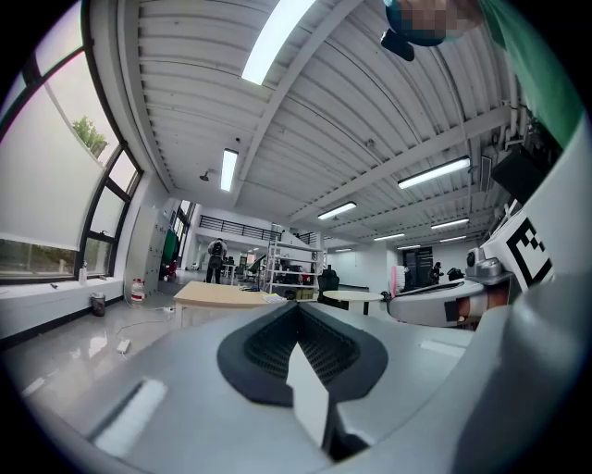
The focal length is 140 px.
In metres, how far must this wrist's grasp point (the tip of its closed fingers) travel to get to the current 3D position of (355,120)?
2.078

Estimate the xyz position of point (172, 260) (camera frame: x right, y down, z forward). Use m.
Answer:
(-3.463, 0.773, 3.170)

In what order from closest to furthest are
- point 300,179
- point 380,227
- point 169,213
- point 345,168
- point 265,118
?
point 265,118
point 345,168
point 300,179
point 169,213
point 380,227

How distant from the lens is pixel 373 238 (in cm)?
437.2

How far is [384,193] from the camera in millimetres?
2808

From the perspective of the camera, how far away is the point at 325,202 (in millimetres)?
3224

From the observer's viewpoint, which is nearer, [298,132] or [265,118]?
[265,118]

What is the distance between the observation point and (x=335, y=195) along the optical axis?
293.9 cm

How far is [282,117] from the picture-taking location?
144.7cm

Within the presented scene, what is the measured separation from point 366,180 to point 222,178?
2.568 m

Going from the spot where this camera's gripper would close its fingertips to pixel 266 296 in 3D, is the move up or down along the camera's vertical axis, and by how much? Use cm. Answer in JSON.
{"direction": "down", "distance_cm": 62.8}

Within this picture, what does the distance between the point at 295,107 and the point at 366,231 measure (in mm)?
4247

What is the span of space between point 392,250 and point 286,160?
4.519 m

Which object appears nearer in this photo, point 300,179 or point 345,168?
point 345,168

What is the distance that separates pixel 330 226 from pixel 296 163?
9.231 ft

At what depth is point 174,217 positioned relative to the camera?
144.94 inches

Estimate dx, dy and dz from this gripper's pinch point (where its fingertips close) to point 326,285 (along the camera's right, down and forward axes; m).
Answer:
(0.681, 1.053, 2.691)

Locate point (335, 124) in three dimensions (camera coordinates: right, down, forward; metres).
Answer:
(0.524, -1.399, 1.478)

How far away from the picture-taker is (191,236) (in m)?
4.418

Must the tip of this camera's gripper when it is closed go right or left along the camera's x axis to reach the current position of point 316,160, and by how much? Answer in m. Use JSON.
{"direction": "right", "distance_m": 0.368}

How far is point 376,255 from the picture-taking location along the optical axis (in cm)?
427.5

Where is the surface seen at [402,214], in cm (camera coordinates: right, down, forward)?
(311.0, -55.1, 338.6)

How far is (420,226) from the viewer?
3.747 metres

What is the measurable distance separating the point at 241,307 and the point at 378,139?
8.551 feet

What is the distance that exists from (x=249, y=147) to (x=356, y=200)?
2689 mm

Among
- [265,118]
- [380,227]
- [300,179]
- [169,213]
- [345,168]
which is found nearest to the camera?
[265,118]

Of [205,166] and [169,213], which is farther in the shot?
[169,213]
